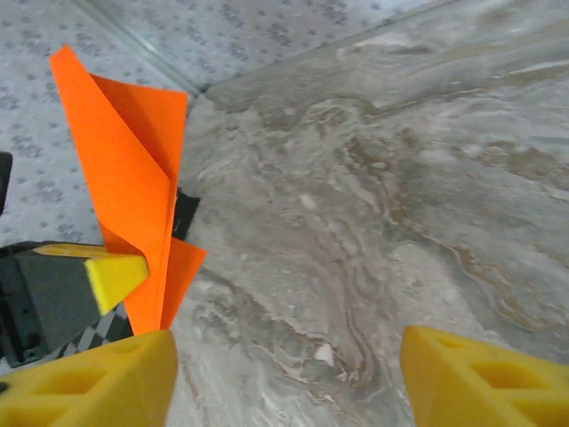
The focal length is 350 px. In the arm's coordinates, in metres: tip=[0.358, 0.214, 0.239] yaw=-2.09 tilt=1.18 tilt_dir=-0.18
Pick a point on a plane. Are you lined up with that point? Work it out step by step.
Plane: pixel (133, 177)
Going straight down, the gripper lands at: (492, 409)
Gap right in the picture ≈ -0.117 m
Gap up in the picture ≈ 0.122 m
Picture right, in the arm's axes = (cos(yaw), sin(yaw)) = (cos(-2.09), sin(-2.09)) = (-0.496, -0.868)
Picture up, in the arm's axes = (-sin(yaw), cos(yaw)) = (0.868, -0.496)
Move = gap right × picture right + gap up × picture up = -0.117 × (-0.496, -0.868) + 0.122 × (0.868, -0.496) = (0.164, 0.041) m
New position = tip + move = (0.358, 0.214) + (0.164, 0.041) = (0.522, 0.255) m
Length of the move = √(0.164² + 0.041²) = 0.169 m
Lined up (within 0.02 m)? 0.169 ≥ 0.02, so no
